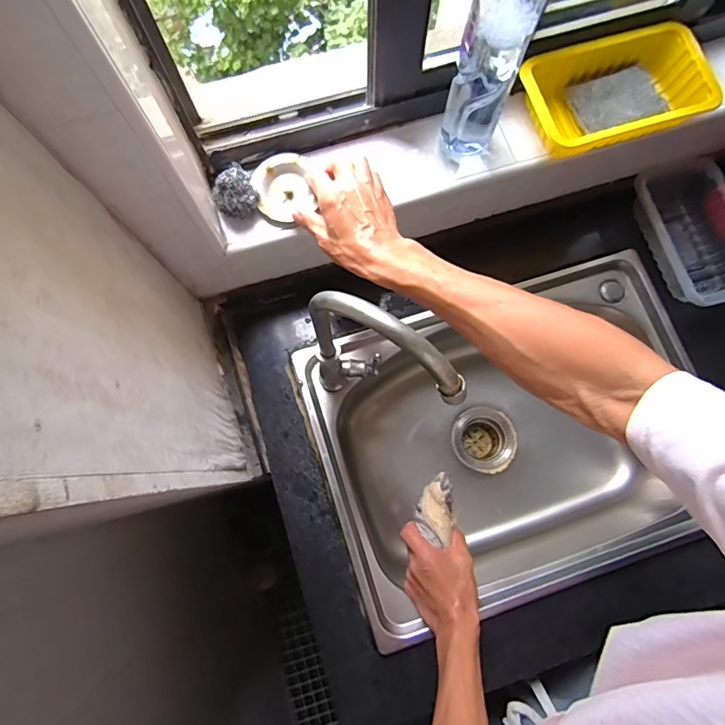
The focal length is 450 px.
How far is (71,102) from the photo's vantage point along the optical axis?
291 millimetres

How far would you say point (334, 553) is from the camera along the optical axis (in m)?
0.603

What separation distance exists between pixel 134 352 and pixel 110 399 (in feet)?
0.223

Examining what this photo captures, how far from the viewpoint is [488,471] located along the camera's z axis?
0.808 metres

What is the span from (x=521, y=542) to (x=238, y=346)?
0.531 m

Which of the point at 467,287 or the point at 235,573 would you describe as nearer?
the point at 467,287

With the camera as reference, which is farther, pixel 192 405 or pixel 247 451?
pixel 247 451

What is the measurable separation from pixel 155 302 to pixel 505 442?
62.9 centimetres

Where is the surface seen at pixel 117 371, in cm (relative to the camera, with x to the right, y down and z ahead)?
(-17.1, 0.6, 31.7)

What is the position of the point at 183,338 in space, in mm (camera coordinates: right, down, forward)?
(-197, -26, 499)

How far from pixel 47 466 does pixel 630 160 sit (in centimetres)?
85.1

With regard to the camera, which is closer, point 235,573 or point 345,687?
point 345,687

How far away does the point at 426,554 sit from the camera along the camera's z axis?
0.572 m

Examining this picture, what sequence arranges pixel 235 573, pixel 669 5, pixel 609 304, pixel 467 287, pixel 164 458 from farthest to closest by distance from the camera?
pixel 235 573, pixel 609 304, pixel 669 5, pixel 467 287, pixel 164 458

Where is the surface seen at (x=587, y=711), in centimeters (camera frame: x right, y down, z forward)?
(17.6, 27.3, 35.4)

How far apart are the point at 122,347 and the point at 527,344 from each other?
314 mm

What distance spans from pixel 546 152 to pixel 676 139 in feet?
0.889

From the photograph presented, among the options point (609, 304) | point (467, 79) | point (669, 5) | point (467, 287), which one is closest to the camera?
point (467, 287)

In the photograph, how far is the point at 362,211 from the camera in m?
0.462

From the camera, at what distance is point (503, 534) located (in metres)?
0.729

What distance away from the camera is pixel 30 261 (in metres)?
0.250

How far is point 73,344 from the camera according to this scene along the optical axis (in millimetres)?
270

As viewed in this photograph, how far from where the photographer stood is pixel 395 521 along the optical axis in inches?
30.32
